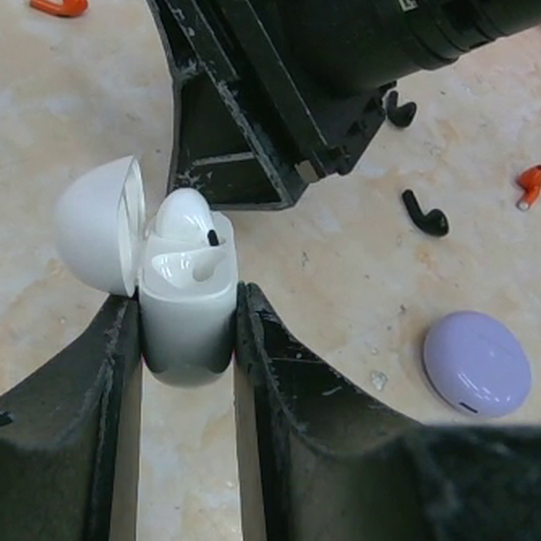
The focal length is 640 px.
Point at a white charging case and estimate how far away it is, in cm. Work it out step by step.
Location: (167, 258)
Endpoints: (91, 172), (231, 347)
Span in the image = √((231 − 91)² + (347 − 172)²) = 224 px
Physical span ≈ 4.6 cm
Distance from the camera = focal length × physical span ÷ span in the image = 640 × 4.6 ÷ 224 = 13.1 cm
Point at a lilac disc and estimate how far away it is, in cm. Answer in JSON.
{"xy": [477, 363], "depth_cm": 27.7}
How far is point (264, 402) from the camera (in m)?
0.085
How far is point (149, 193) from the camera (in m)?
0.307
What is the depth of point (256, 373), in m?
0.095
